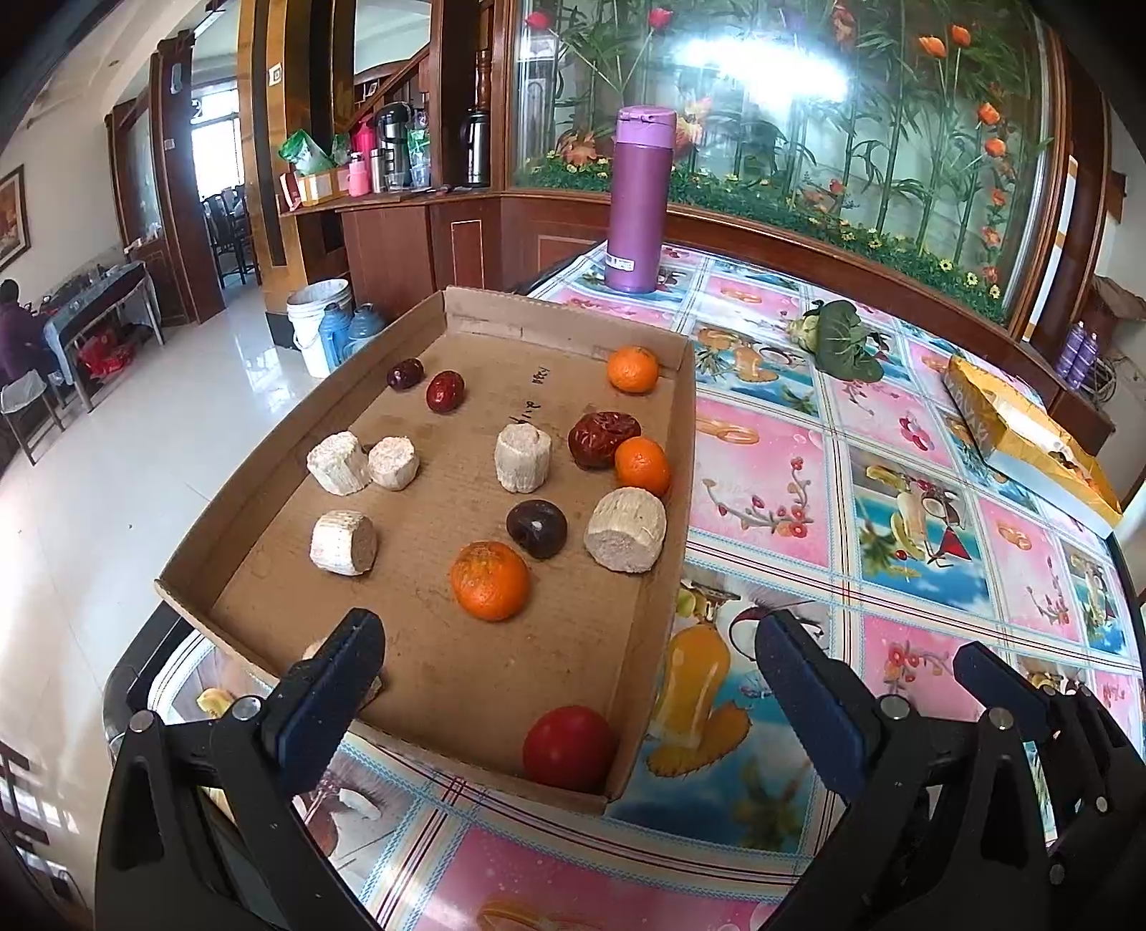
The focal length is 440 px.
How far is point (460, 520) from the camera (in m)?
0.210
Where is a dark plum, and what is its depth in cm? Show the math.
Position in the image: (536, 528)
Edges: (517, 504), (560, 550)
Size in the image = √((560 - 517)² + (550 - 504)²) = 63 px
Actual size ≈ 2.8 cm
Depth = focal length · actual size / size in the image = 440 · 2.8 / 63 = 19.6 cm
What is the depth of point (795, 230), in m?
1.022
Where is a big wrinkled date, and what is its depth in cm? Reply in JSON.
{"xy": [602, 439], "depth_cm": 22.9}
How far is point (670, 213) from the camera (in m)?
1.075
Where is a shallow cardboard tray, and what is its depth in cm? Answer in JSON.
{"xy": [430, 516], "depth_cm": 20.9}
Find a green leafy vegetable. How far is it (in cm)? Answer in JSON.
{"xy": [842, 341], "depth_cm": 35.4}
